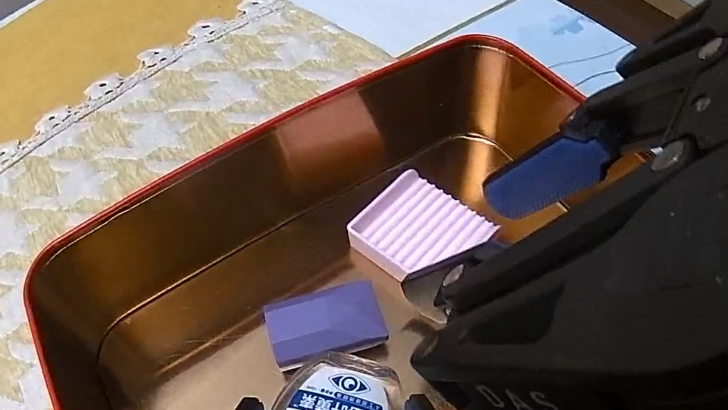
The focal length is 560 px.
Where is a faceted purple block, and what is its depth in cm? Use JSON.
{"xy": [325, 324], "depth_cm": 17.3}
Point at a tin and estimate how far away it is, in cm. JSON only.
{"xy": [71, 348], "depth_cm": 15.9}
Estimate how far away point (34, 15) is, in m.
0.346
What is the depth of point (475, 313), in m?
0.095
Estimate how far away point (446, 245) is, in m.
0.194
